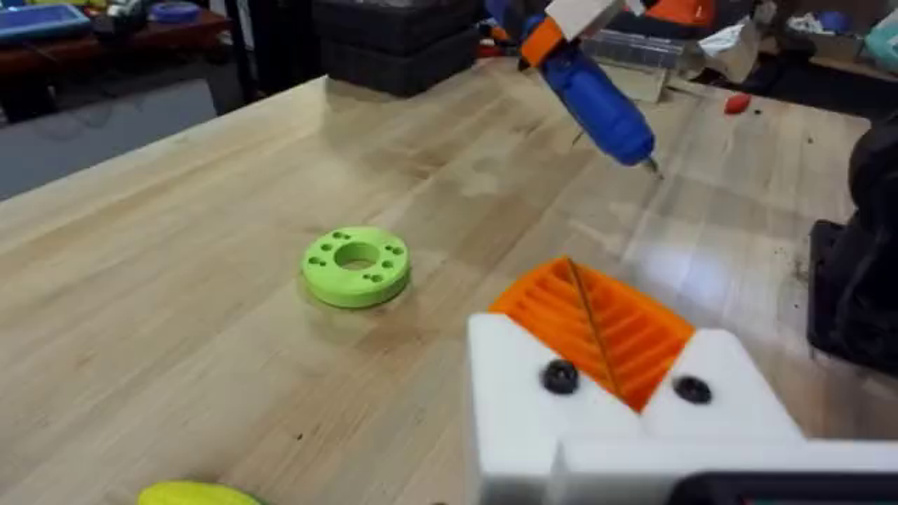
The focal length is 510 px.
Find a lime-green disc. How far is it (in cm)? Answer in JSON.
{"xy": [357, 265], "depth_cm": 44.7}
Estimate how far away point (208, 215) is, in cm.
50.5
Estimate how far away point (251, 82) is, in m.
2.788
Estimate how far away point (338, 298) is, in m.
0.401
